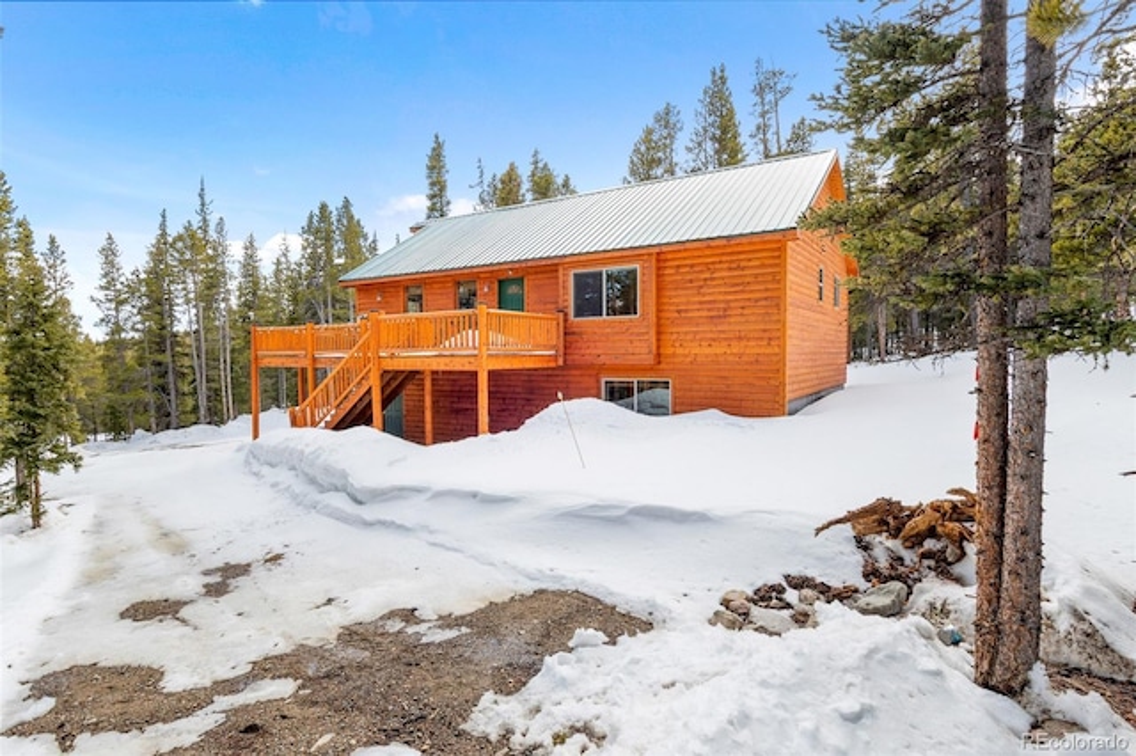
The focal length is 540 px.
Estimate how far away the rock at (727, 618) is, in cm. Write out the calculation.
Endpoints: (711, 615), (744, 625)
Real size ≈ 29.5 cm
Size in pixels = √((744 - 711)² + (625 - 615)²) = 34 px
Distance = focal length × real size / size in pixels = 540 × 29.5 / 34 = 468.5 cm
